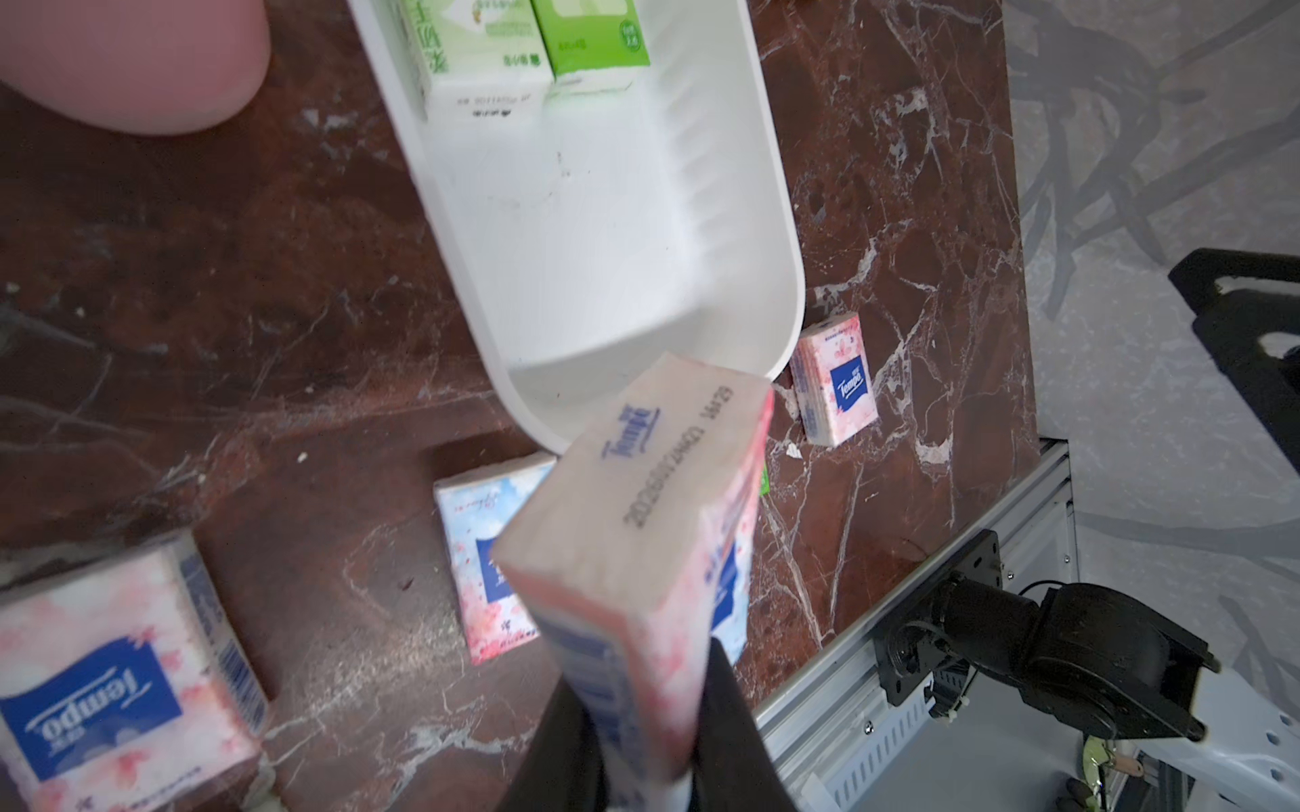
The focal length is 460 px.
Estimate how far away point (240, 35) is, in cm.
14.7
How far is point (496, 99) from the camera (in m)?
0.193
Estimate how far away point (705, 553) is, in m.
0.059
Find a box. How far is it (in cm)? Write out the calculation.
Position in the image: (476, 46)
Endpoints: (414, 60), (546, 57)
Apparent span = sqrt((546 - 414)**2 + (60 - 57)**2) = 132 px
Real span ~ 5.2 cm
Depth = focal length * real span / apparent span = 460 * 5.2 / 132 = 18.1 cm
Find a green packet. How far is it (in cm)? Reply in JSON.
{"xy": [593, 35], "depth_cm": 20.7}
